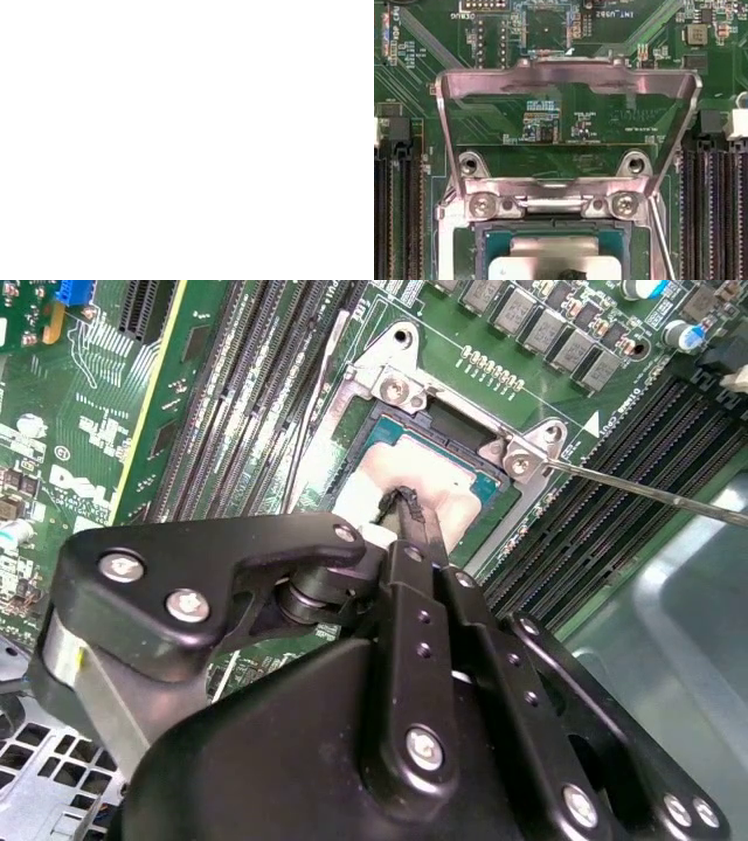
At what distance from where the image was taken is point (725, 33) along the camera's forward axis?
174 millimetres

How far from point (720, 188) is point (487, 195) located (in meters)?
0.08

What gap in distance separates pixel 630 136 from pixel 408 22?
0.09 metres

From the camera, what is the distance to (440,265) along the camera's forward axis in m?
0.17

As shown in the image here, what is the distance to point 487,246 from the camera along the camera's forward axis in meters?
0.17

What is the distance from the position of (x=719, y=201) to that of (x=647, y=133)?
0.03m

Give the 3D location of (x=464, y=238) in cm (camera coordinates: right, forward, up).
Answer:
(-3.2, 16.8, -3.3)

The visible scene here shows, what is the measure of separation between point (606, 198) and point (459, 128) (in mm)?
54

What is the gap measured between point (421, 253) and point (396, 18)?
0.08 metres

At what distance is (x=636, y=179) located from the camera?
0.565 feet

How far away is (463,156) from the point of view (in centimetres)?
16.8

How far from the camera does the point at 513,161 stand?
170 mm

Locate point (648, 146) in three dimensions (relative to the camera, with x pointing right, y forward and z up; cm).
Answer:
(2.9, 17.4, -0.2)

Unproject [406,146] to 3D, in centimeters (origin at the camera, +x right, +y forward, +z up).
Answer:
(-4.8, 15.4, -0.2)

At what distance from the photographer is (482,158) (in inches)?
6.66

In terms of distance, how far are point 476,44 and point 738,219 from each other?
0.348 ft

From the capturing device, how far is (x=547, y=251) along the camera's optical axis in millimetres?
166

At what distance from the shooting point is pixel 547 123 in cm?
17.1
